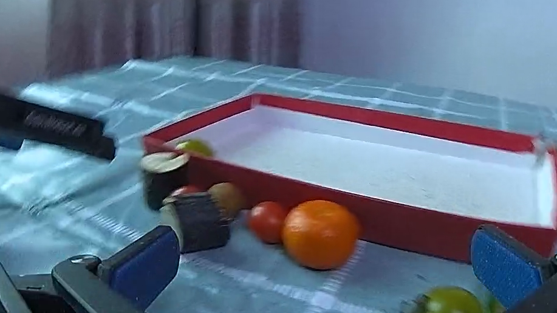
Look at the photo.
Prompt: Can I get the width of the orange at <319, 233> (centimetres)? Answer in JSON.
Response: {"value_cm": 4.3}

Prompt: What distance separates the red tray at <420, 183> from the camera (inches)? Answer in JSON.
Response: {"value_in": 14.8}

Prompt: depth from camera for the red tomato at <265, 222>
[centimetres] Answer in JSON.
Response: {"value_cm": 27.6}

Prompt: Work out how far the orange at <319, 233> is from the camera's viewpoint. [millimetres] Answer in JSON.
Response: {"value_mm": 249}

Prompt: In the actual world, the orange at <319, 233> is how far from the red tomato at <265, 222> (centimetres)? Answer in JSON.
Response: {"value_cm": 4.3}

